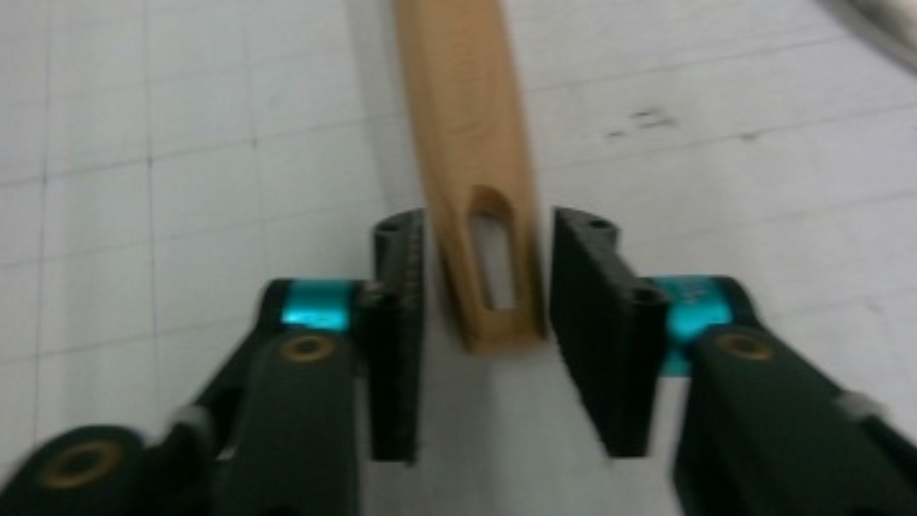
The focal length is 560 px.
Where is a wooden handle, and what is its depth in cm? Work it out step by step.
Location: (453, 32)
Edges: (418, 144), (522, 127)
Size in the image = √((522 − 418)² + (144 − 127)²) = 105 px
Real size ≈ 1.8 cm
Distance from the camera = focal length × real size ÷ size in the image = 560 × 1.8 ÷ 105 = 9.6 cm
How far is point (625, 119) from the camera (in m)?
0.123
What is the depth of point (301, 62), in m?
0.130
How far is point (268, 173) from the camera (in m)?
0.122
